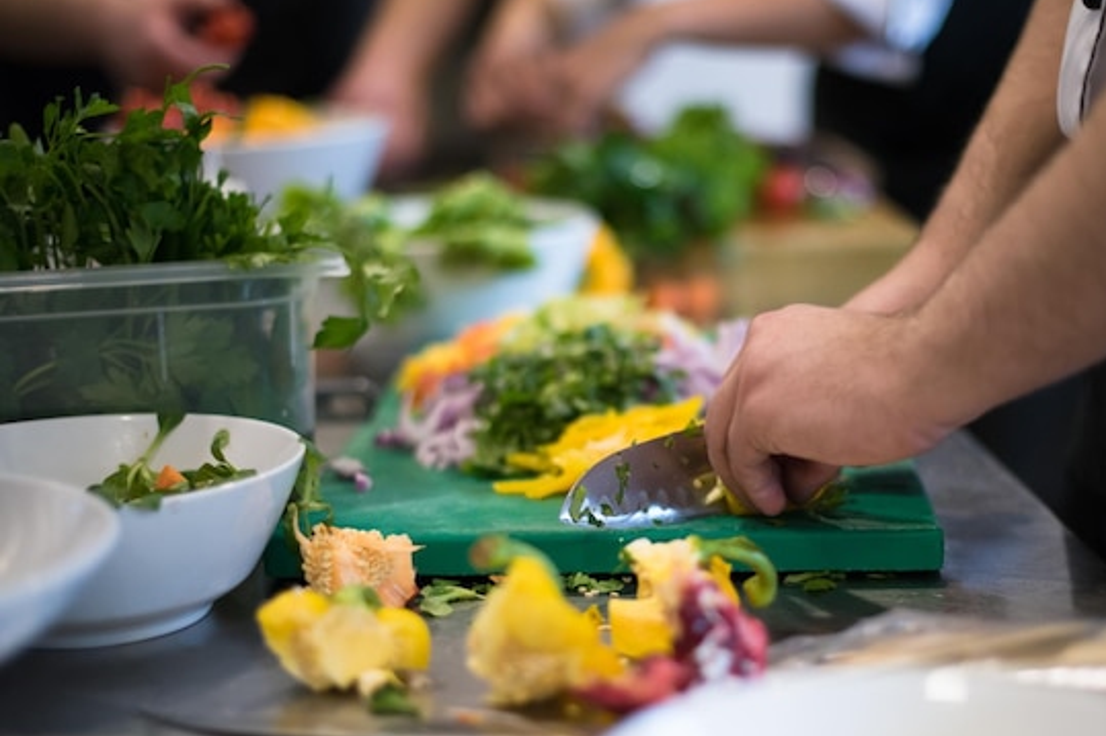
Measured from the camera, the sliced yellow pepper at (594, 445) is 1.3 m away.
In the comparison between the herb bunch at (661, 181) and the knife at (362, 726), the closer to the camera is the knife.
Seen from the camera, the white ceramic bowl at (475, 283) lies further off than the green cutting board at (475, 509) by about 0.5 m.
Checking the surface at (686, 474) against the surface at (852, 5), the one with less depth is the surface at (686, 474).
